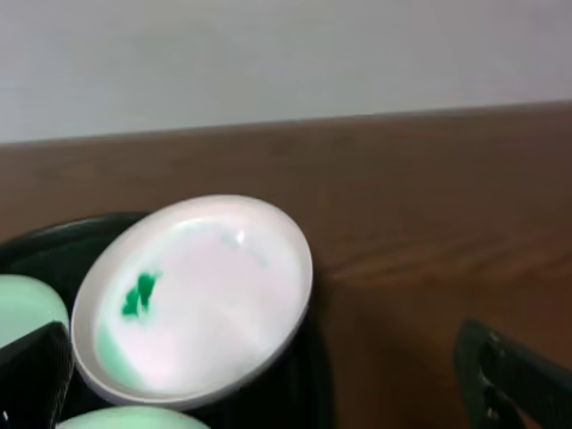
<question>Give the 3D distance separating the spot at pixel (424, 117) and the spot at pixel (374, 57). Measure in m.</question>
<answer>The spot at pixel (424, 117) and the spot at pixel (374, 57) are 0.120 meters apart.</answer>
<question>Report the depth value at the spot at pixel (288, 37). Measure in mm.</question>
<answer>The estimated depth of the spot at pixel (288, 37) from the camera is 523 millimeters.</answer>
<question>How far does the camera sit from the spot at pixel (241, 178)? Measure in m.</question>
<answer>The range from the camera to the spot at pixel (241, 178) is 0.477 meters.</answer>
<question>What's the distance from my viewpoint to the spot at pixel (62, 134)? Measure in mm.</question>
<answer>The range from the camera to the spot at pixel (62, 134) is 588 millimeters.</answer>
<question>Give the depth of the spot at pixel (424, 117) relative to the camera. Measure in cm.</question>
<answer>The depth of the spot at pixel (424, 117) is 59.2 centimeters.</answer>
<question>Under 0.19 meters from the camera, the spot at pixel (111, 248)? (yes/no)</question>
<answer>no</answer>
